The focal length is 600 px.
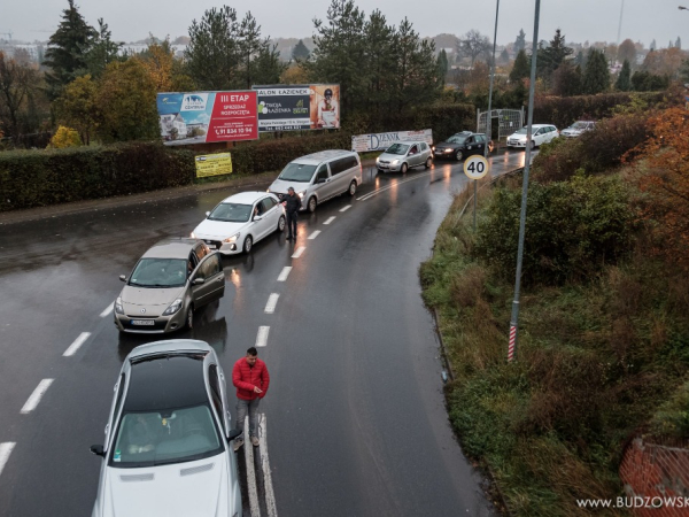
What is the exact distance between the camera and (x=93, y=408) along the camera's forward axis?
9.71 metres

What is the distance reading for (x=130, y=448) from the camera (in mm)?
7314

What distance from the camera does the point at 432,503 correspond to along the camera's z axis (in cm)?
783

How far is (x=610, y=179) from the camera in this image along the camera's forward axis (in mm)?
14877

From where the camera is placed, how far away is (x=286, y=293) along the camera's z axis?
15074 mm

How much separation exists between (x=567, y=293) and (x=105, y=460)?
31.5ft

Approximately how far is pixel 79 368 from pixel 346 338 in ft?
16.8

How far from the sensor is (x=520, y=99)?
5423 centimetres

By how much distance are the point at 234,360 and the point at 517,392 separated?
17.0 feet

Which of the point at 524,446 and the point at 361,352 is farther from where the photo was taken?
the point at 361,352

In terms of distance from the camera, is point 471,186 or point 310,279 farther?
point 471,186

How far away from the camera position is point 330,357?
460 inches

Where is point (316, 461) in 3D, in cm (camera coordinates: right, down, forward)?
(-40, 288, 858)

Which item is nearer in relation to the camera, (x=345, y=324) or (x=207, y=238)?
(x=345, y=324)

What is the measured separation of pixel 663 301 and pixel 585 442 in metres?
3.73

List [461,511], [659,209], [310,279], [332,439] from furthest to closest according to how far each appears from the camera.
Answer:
1. [310,279]
2. [659,209]
3. [332,439]
4. [461,511]

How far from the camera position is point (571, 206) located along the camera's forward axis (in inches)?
532

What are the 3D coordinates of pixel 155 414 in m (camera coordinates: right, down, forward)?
(-2.39, 1.97, 7.63)

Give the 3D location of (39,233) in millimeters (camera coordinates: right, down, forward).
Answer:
(-10221, -828, 20178)

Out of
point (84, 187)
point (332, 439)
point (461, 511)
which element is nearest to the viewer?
point (461, 511)

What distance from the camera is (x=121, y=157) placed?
84.8ft

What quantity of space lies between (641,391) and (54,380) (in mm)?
9628

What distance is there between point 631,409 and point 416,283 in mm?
8040
